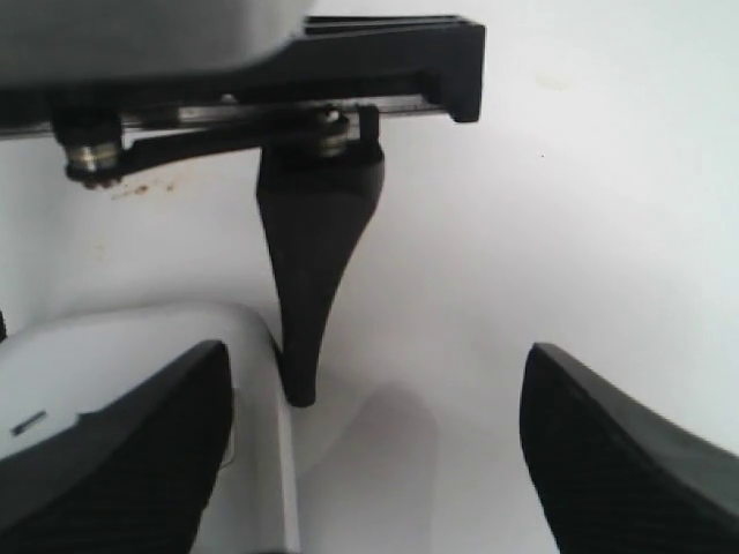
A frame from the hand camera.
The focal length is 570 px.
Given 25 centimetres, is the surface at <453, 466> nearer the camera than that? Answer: Yes
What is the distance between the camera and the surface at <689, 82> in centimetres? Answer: ~21.7 centimetres
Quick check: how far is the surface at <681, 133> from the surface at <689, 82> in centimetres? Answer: ~2.7 centimetres
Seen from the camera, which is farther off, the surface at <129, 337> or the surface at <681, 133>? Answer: The surface at <681, 133>
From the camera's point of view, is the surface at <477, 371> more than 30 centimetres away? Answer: No
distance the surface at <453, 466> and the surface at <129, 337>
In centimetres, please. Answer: ~8.7 centimetres
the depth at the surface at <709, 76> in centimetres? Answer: ~21.9 centimetres
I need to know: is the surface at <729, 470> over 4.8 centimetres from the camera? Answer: Yes
